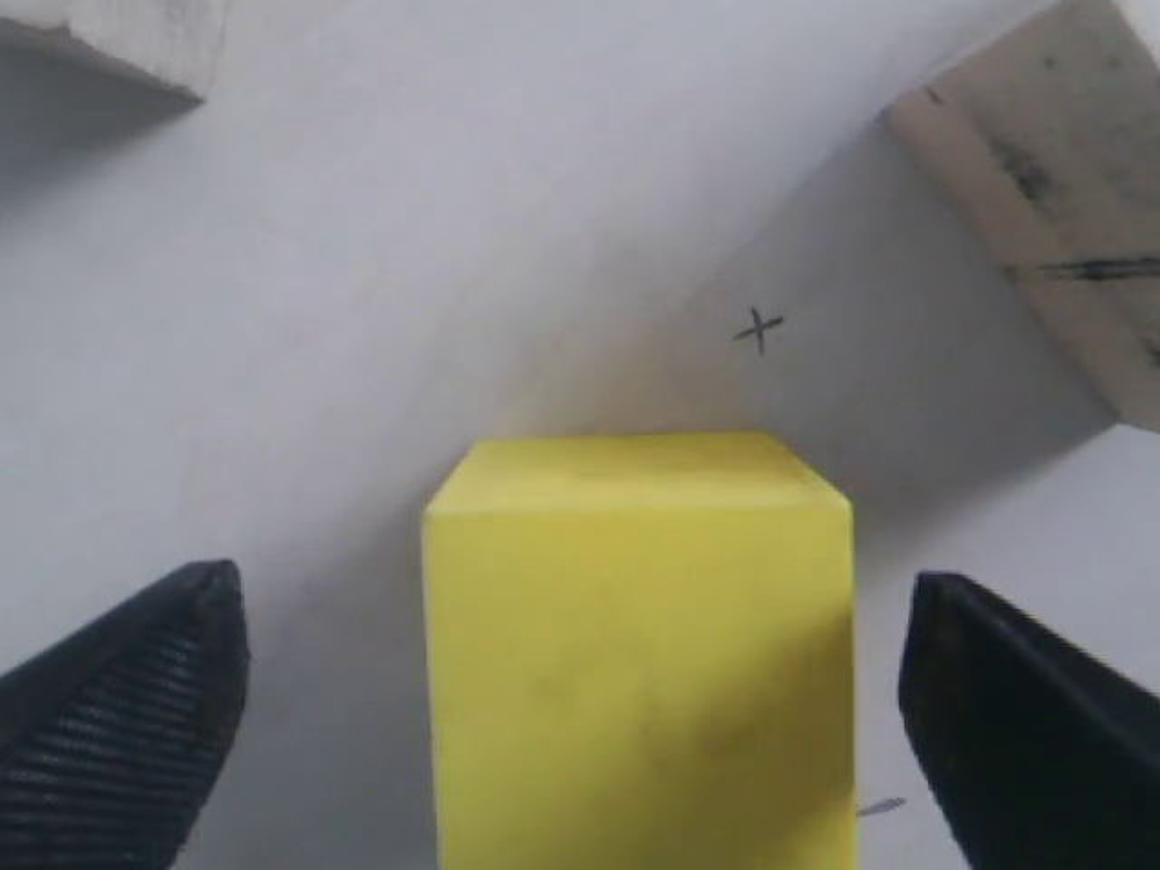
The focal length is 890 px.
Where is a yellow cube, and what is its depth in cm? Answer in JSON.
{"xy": [642, 597], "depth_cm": 12.4}
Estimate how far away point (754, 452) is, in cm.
16.0
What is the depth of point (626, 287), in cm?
17.9
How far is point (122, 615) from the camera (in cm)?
9.7
